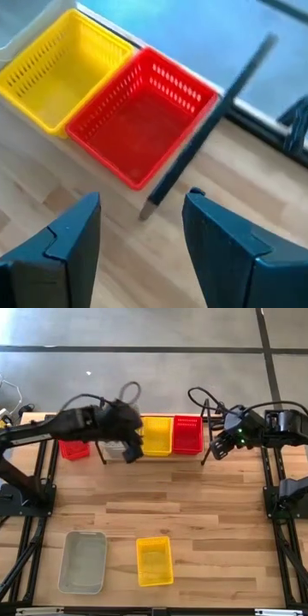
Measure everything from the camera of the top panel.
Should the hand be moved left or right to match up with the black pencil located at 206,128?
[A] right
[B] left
A
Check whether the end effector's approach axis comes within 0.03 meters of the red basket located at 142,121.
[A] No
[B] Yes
A
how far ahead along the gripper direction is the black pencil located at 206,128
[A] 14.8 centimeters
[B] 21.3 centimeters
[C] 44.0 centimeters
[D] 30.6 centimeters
A
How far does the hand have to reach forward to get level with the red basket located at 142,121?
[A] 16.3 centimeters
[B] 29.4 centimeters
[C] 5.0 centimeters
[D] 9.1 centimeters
B
